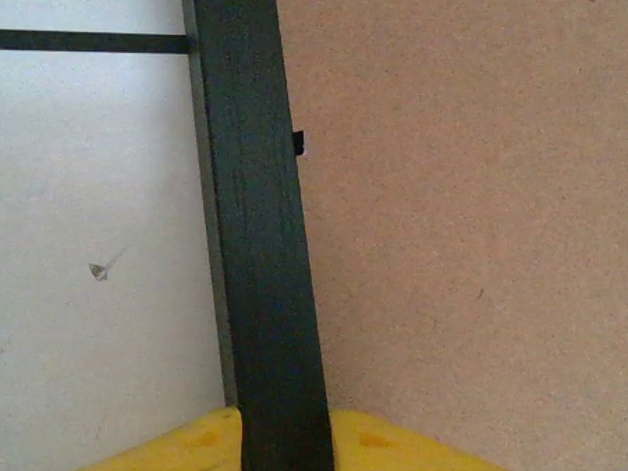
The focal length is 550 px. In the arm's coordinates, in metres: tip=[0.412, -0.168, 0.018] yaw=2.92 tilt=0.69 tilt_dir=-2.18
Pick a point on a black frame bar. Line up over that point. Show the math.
Black frame bar: pixel (273, 375)
Going straight down, the gripper lands at: (286, 439)
Offset right in the picture ≈ -0.003 m
Offset up in the picture ≈ 0.011 m
Picture right, in the arm's axes = (cos(yaw), sin(yaw)) = (cos(2.92), sin(2.92)) = (-0.976, 0.220)
Picture up, in the arm's axes = (-sin(yaw), cos(yaw)) = (-0.220, -0.976)
Move = offset right × picture right + offset up × picture up = -0.003 × (-0.976, 0.220) + 0.011 × (-0.220, -0.976) = (0.001, -0.011) m
New position = tip + move = (0.412, -0.168) + (0.001, -0.011) = (0.413, -0.179) m
Distance to move = √(0.001² + (-0.011)²) = 0.011 m
Already lined up (within 0.02 m)? 0.011 < 0.02, so yes
